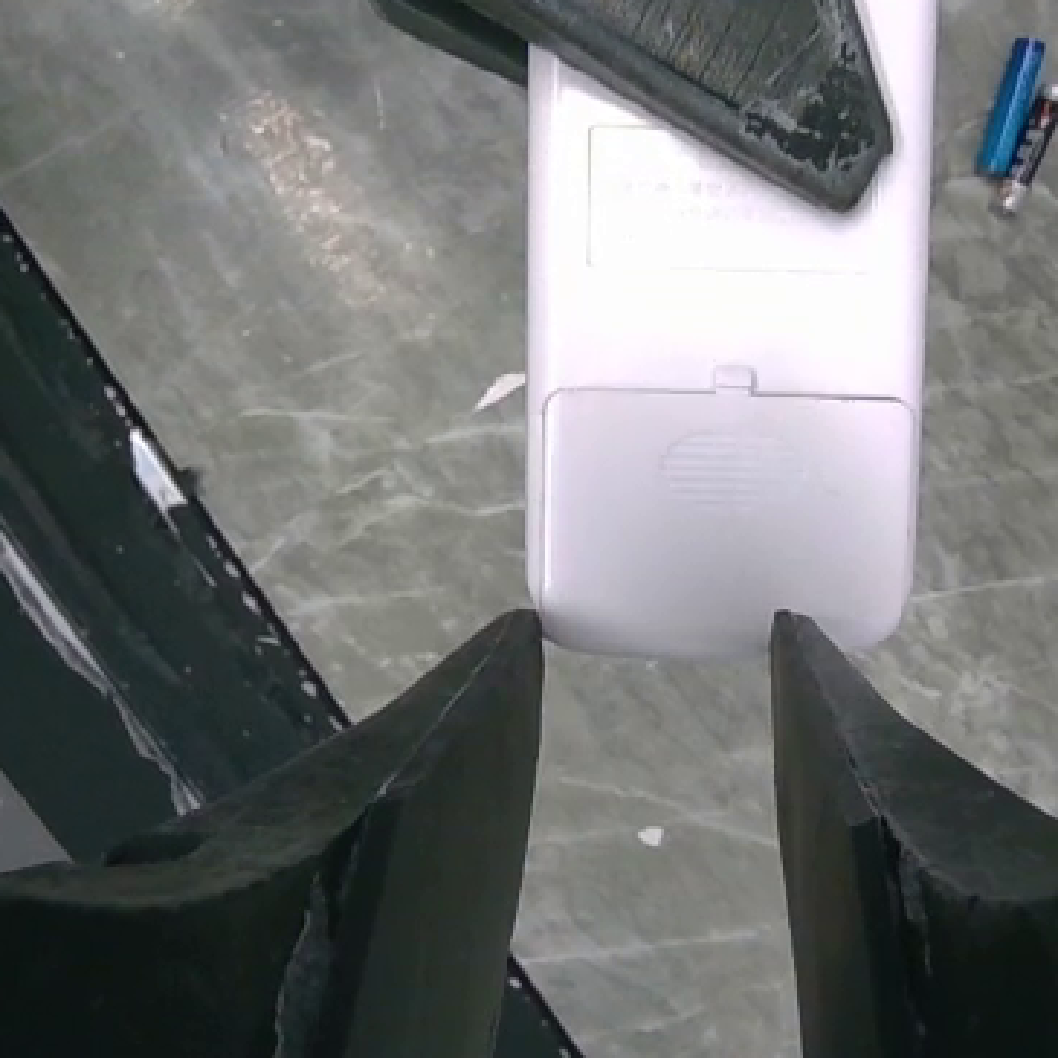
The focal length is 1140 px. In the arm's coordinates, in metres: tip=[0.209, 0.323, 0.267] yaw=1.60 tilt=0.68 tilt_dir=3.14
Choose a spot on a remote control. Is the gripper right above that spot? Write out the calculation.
Remote control: at (729, 328)
Where the gripper would land: (651, 618)
Gap right in the picture ≈ 0.011 m
Gap up in the picture ≈ 0.040 m
Picture right, in the arm's axes = (cos(yaw), sin(yaw)) = (cos(1.60), sin(1.60)) = (-0.029, 1.000)
Picture up, in the arm's axes = (-sin(yaw), cos(yaw)) = (-1.000, -0.029)
Move = gap right * picture right + gap up * picture up = 0.011 * (-0.029, 1.000) + 0.040 * (-1.000, -0.029) = (-0.040, 0.010) m
New position = tip + move = (0.209, 0.323) + (-0.040, 0.010) = (0.169, 0.333) m
Distance to move = sqrt((-0.040)^2 + 0.010^2) = 0.041 m
Lined up (within 0.02 m)? 0.041 >= 0.02, so no
